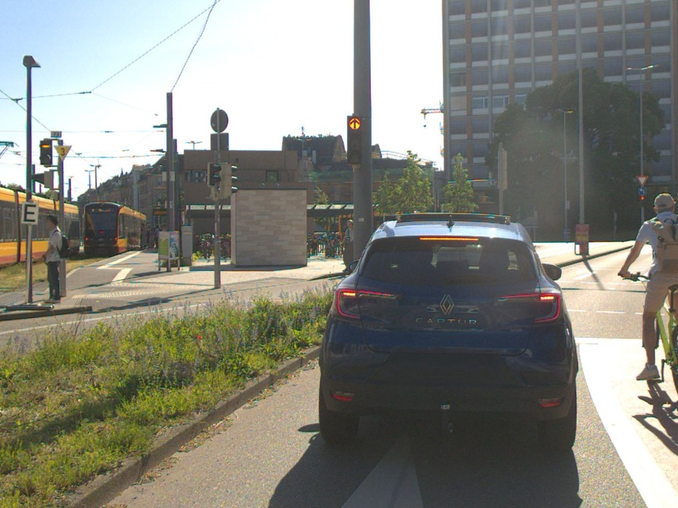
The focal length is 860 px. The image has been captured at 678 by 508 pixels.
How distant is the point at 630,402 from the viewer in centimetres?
744

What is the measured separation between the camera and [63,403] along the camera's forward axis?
6.85 metres

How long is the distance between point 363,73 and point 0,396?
950cm

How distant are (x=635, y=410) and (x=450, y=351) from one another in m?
2.43

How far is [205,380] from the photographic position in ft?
24.4

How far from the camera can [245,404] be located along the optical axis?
733cm

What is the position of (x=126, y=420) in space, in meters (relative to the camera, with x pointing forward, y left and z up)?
(6.29, 1.51, -1.13)

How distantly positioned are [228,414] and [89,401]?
105cm

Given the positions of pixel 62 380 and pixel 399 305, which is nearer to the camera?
pixel 399 305

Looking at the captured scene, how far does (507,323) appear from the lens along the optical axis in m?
5.49

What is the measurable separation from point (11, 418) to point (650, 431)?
182 inches

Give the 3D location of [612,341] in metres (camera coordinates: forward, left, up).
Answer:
(11.35, -3.67, -1.13)

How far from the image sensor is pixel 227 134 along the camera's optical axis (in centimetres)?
2327

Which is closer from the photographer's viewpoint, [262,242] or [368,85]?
[368,85]

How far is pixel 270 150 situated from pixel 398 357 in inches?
2595

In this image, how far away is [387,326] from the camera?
220 inches

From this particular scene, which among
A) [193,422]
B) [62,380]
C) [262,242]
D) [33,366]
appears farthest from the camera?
[262,242]

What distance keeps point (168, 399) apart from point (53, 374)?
1.66 metres

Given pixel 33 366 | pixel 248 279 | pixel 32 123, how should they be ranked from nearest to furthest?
pixel 33 366 < pixel 32 123 < pixel 248 279

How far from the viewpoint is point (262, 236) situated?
33.2 metres

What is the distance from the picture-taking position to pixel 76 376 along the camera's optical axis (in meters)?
7.60

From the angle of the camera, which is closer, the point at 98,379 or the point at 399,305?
the point at 399,305

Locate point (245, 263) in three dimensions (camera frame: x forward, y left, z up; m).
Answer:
(33.08, 3.53, -0.34)
